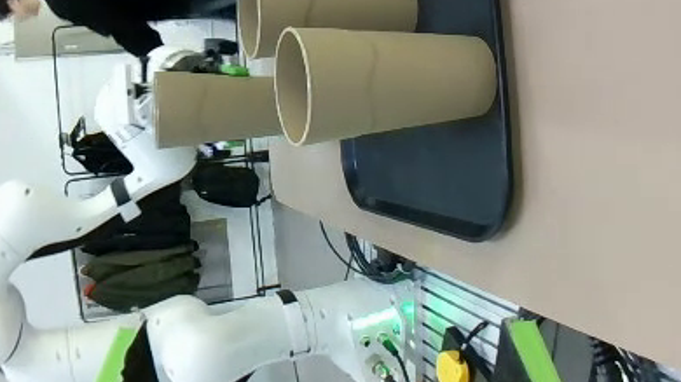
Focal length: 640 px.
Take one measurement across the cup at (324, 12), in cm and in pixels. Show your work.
Actual size ≈ 17.0 cm
Edge pixels: (238, 12), (416, 12)
Apparent size = 416 − 238 = 178 px
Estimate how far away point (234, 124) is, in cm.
70.1
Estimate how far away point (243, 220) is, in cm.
434.5
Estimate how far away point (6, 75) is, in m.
3.78
